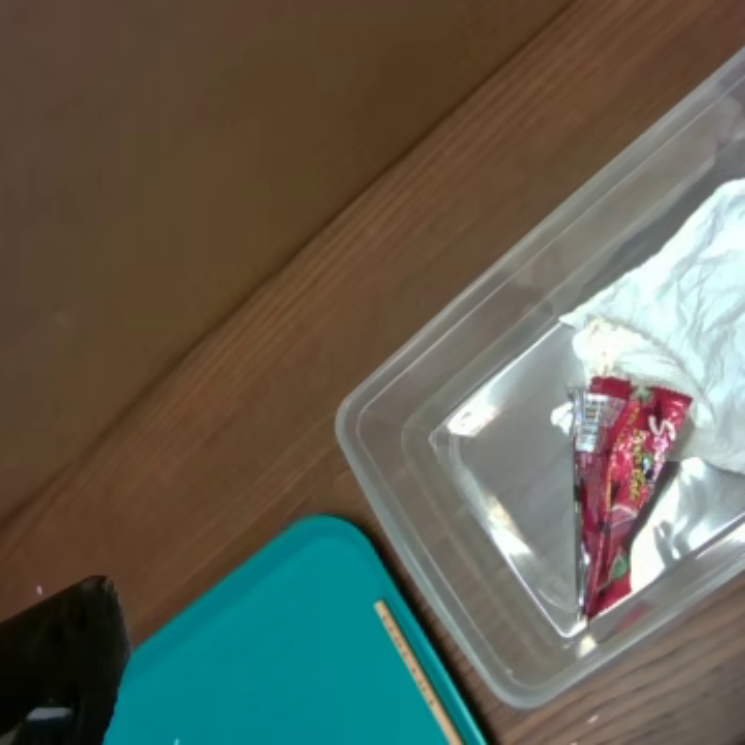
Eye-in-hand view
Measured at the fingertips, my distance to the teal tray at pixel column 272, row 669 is 44.3 cm.
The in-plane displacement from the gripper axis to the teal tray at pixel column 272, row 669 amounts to 12.5 cm left and 32.5 cm down.
